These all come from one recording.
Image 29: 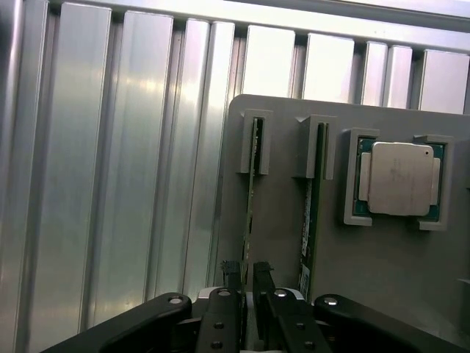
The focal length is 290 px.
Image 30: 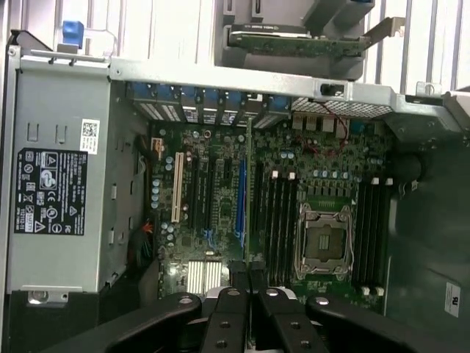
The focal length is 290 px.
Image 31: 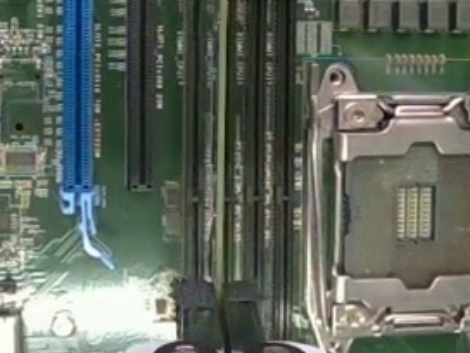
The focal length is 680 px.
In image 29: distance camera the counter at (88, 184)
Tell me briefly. 18.4 centimetres or so.
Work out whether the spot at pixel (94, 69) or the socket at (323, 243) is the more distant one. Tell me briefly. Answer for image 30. The socket at (323, 243), by depth.
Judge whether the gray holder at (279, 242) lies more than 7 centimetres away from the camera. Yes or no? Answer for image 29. yes
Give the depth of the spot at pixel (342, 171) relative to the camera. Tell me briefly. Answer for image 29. Depth: 18.0 centimetres.
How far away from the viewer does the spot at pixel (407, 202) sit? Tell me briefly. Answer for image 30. The depth is 36.8 centimetres.
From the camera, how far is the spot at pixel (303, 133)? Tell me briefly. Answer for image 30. Around 38.1 centimetres.
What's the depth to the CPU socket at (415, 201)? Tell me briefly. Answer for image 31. The camera is 24.7 centimetres from the CPU socket at (415, 201).
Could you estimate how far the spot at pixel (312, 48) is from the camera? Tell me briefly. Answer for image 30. About 34.0 centimetres.
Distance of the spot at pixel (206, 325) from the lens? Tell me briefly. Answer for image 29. The spot at pixel (206, 325) sits about 8.4 centimetres away.
